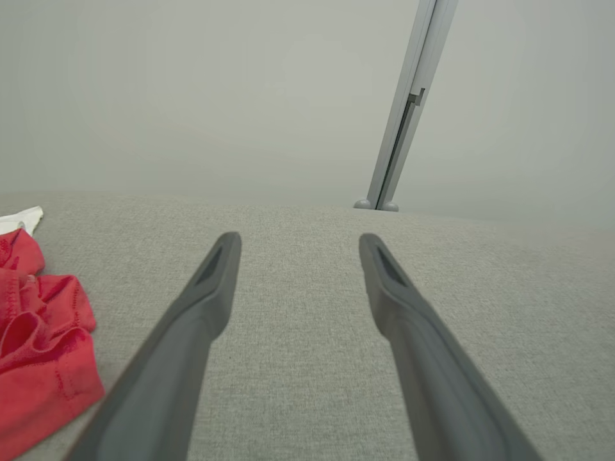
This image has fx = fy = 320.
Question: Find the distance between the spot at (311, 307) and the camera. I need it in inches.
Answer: 10.0 in.

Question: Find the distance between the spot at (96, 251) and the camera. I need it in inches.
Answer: 11.2 in.

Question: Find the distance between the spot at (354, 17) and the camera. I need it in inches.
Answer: 21.6 in.

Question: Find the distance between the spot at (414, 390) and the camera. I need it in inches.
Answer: 2.6 in.

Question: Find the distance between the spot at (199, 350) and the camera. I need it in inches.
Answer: 2.8 in.

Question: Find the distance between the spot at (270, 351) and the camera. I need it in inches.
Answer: 8.5 in.

